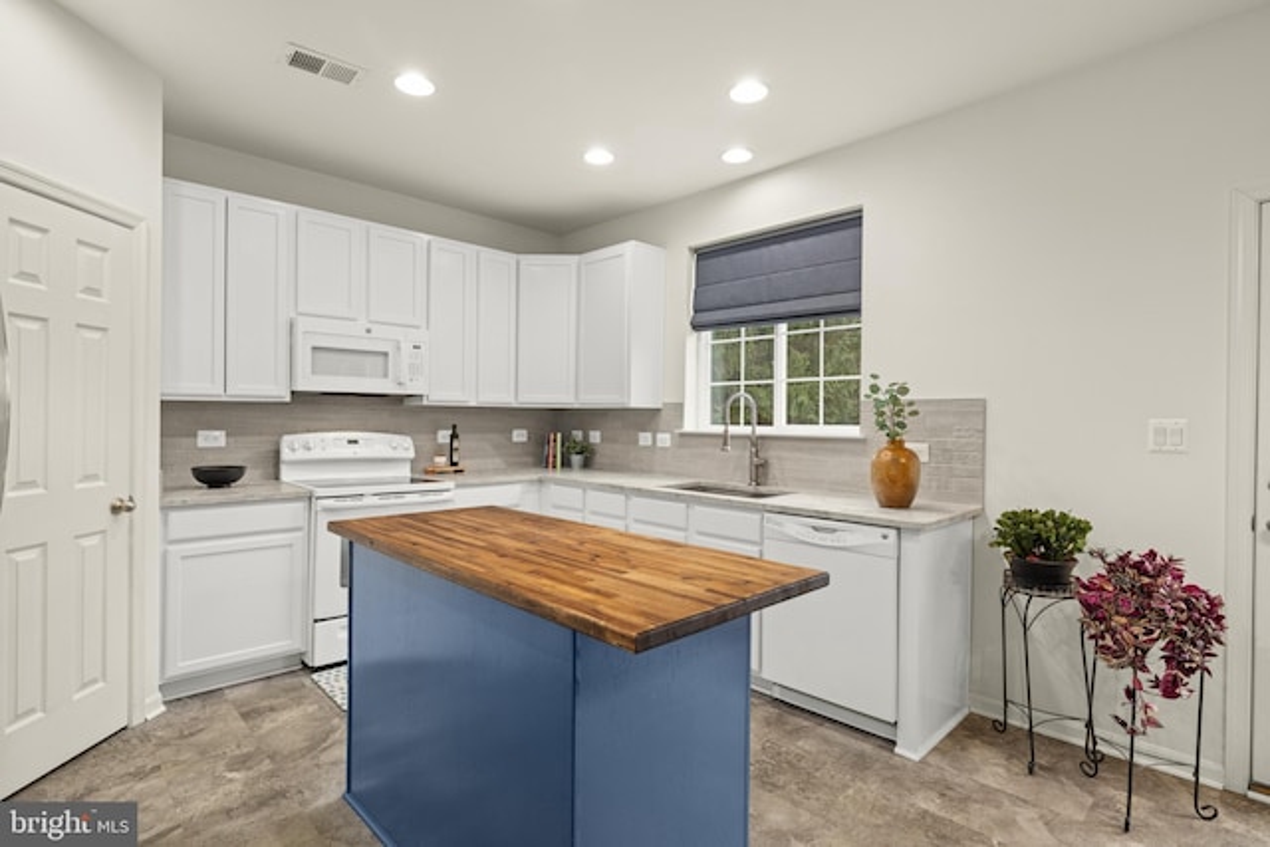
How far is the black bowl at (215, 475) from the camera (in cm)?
330.9
